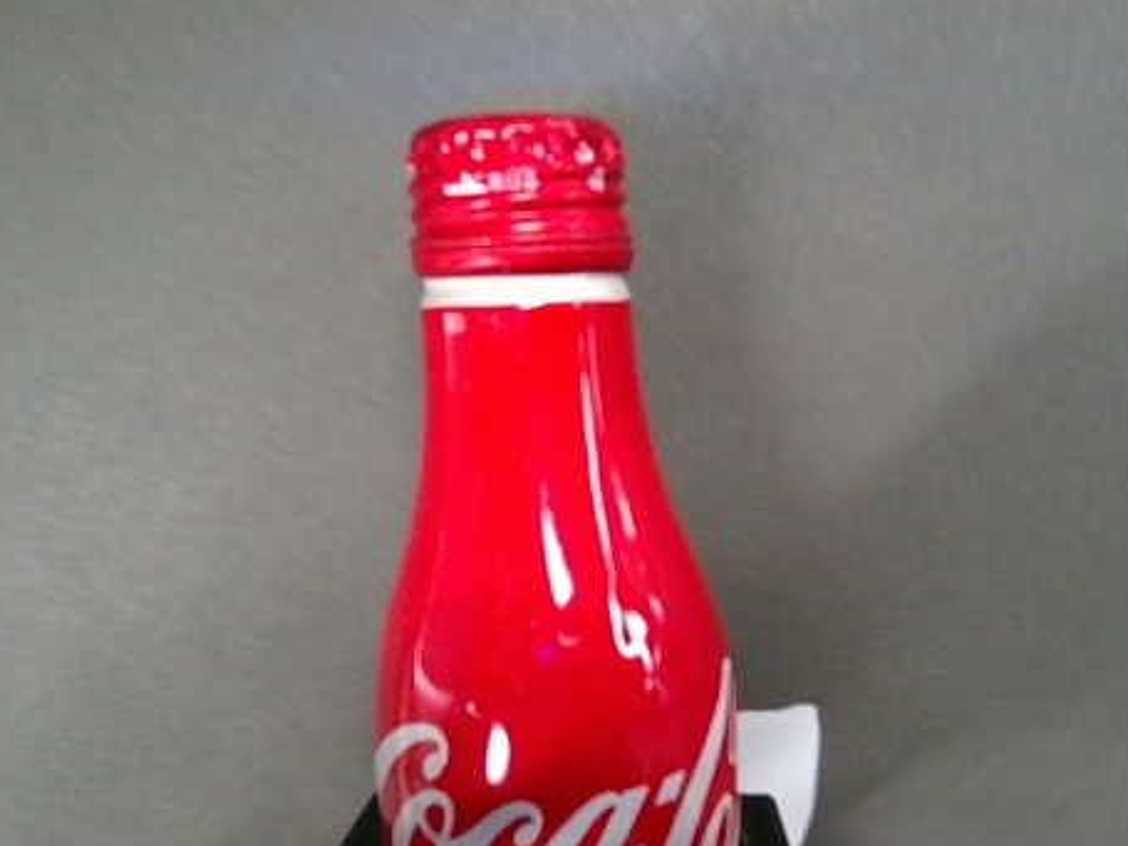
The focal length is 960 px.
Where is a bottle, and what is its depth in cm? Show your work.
Pixel: (556, 703)
Endpoints: (390, 610), (715, 610)
Size in the image = 715 − 390 = 325 px
Physical size ≈ 3.9 cm
Depth = focal length × physical size / size in the image = 960 × 3.9 / 325 = 11.5 cm
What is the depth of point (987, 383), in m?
0.157
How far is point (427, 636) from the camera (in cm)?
11.0
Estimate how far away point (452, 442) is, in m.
0.110
